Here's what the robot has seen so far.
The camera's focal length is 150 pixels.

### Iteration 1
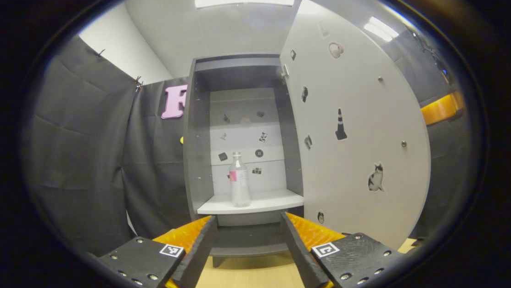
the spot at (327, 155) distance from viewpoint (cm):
28.5
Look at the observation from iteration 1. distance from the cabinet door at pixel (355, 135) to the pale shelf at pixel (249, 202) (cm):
40.1

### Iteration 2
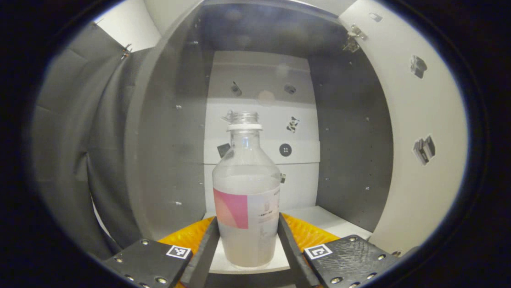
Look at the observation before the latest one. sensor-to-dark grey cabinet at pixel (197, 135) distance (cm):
53.3
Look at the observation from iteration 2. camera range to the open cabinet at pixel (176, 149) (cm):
21.1
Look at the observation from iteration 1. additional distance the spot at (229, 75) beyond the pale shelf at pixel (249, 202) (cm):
15.8
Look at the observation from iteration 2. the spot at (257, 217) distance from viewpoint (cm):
9.8
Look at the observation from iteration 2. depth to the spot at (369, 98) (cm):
23.3
